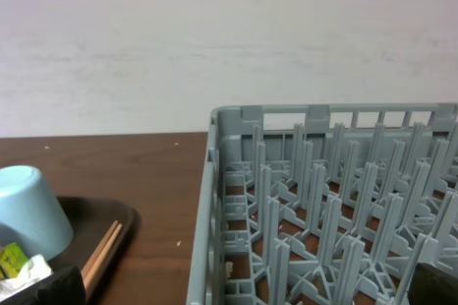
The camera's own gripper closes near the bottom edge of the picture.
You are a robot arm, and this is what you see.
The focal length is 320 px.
how much further does the gripper need to advance to be level with the pale-blue cup at column 20, row 221
(in millimeters) 178mm.
Am I, at my fingertips, closer than 130mm to the chopsticks at column 103, row 251? No.
The gripper must shift which way to line up with the pale-blue cup at column 20, row 221, left or right? Left.
